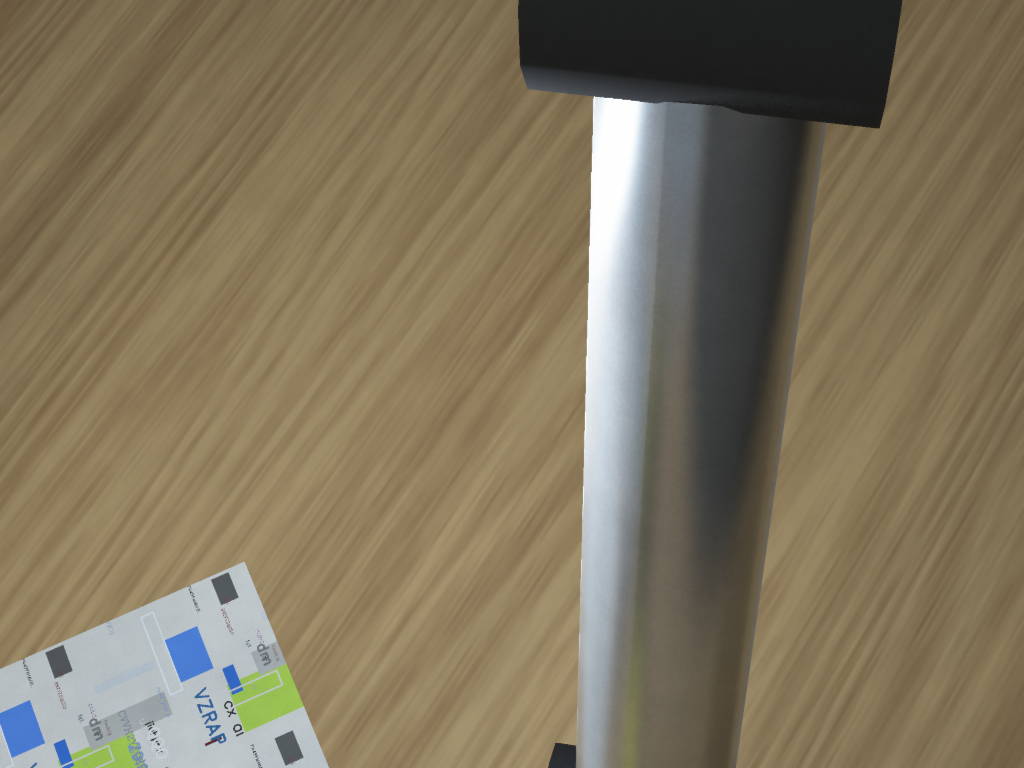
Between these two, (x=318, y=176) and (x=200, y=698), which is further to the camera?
(x=318, y=176)

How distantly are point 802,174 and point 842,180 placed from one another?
512mm

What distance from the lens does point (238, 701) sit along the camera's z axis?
0.841m

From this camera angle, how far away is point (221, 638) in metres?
0.852

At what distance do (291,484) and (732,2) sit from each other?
542 millimetres

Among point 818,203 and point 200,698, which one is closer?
point 200,698

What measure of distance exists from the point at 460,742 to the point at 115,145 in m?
0.334

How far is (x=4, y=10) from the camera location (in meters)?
0.987

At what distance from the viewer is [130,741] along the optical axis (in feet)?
2.747

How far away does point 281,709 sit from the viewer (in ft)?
2.750

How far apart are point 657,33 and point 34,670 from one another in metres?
0.563

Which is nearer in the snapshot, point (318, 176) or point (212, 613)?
point (212, 613)

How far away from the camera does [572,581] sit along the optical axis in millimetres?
852

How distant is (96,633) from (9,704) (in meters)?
0.046

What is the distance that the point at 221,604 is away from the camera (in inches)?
33.79

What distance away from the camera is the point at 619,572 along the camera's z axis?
51.7cm

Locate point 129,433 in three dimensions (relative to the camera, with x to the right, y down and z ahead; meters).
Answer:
(-0.170, 0.022, 0.893)

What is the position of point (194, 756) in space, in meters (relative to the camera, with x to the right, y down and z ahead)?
(-0.132, 0.154, 0.833)

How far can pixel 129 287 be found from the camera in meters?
0.922

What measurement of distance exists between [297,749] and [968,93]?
0.427 meters

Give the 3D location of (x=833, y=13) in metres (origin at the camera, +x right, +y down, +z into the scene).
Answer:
(0.058, -0.067, 0.364)
